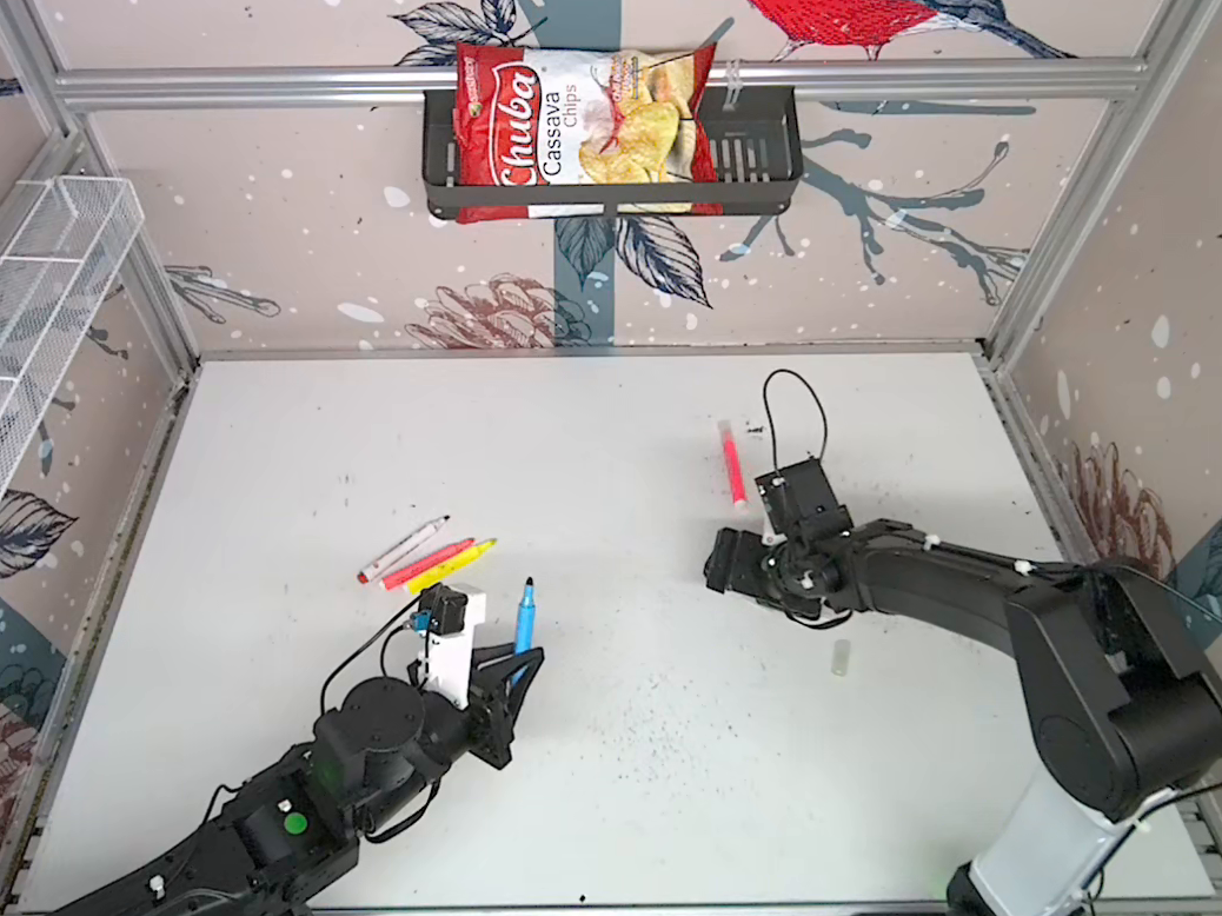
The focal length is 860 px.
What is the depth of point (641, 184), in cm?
89.9
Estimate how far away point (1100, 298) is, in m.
1.06
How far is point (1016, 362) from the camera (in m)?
1.25
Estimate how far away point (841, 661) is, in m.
0.93
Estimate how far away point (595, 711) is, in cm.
89.7
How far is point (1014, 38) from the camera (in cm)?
93.7
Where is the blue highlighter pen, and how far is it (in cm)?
(526, 636), 74.7 cm
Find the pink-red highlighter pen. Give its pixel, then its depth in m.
(731, 452), 1.126 m
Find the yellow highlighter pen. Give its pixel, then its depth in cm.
(453, 566), 100.0 cm
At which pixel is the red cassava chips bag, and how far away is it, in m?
(528, 113), 0.886 m
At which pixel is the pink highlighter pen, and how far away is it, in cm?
(391, 583), 99.6 cm
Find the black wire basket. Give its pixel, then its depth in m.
(759, 135), 0.963 m
